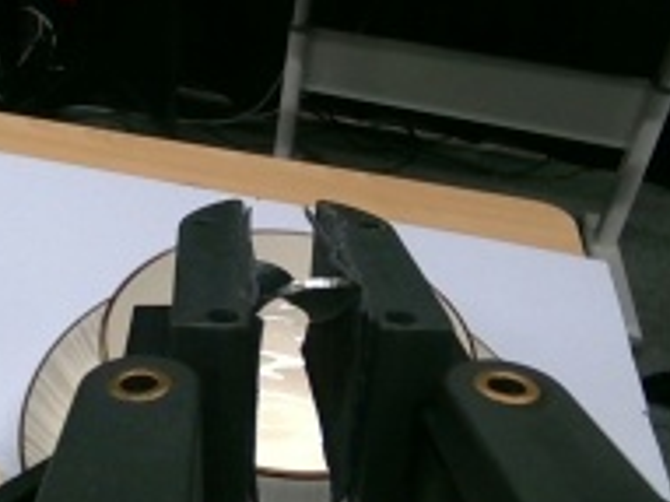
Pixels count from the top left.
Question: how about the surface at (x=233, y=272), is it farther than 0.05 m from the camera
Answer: yes

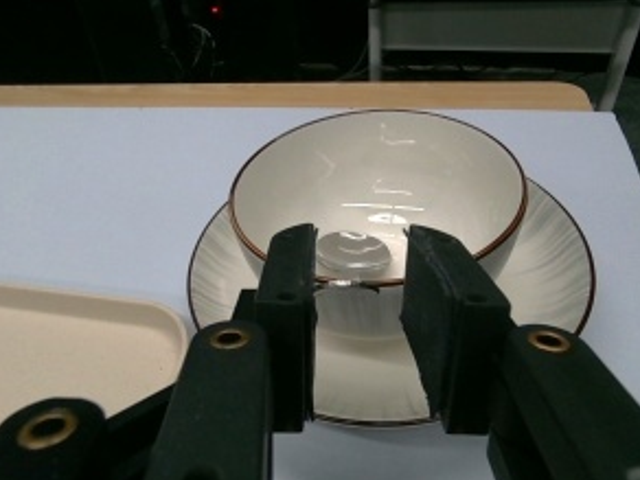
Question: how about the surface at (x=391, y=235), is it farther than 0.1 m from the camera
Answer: yes

